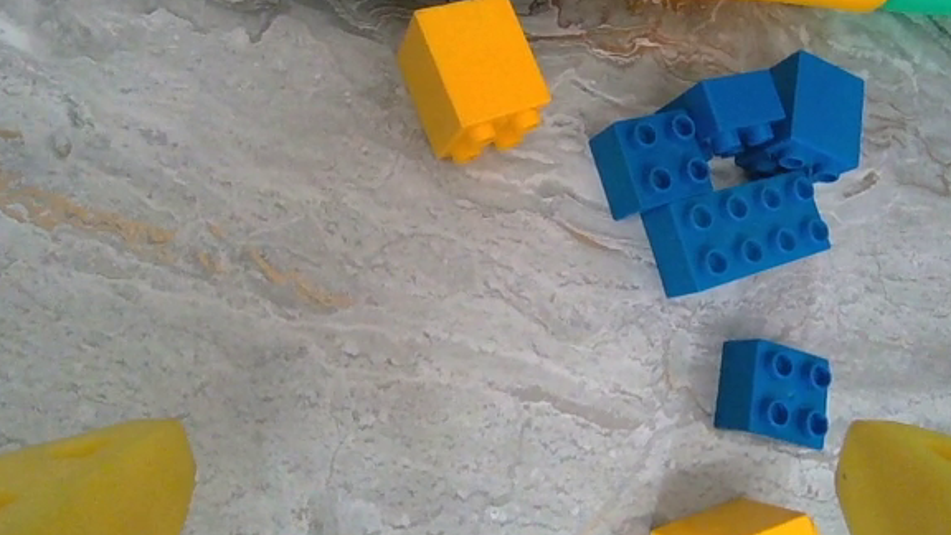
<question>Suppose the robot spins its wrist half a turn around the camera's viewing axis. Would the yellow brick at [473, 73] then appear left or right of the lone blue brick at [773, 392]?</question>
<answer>right</answer>
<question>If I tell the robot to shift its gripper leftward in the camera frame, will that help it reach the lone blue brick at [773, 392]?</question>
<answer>no</answer>
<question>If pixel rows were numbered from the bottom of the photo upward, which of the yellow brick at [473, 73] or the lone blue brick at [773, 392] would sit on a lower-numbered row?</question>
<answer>the lone blue brick</answer>
